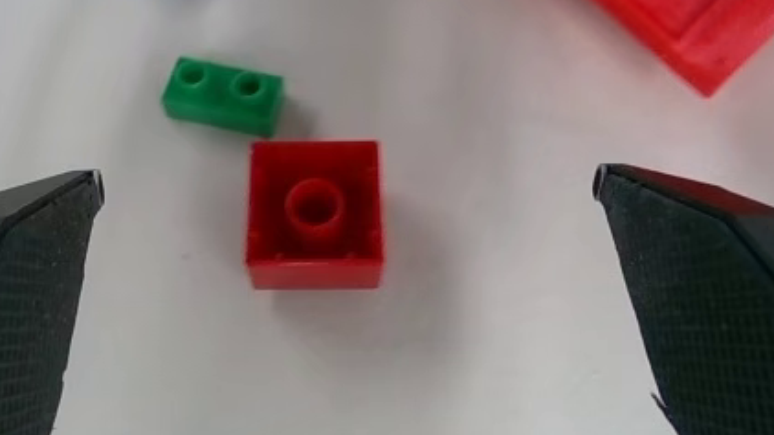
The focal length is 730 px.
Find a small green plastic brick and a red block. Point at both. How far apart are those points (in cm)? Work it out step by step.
Small green plastic brick: at (208, 92), depth ≈ 20.4 cm
Red block: at (314, 215), depth ≈ 17.8 cm
Gap across the image ≈ 4.3 cm
Depth gap = 20.4 − 17.8 = 2.6 cm
Straight-line distance = √(gap across the image² + depth gap²) = √(4.3² + 2.6²) = 5.0 cm
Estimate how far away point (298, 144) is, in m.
0.17
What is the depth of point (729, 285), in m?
0.07
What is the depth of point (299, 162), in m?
0.18
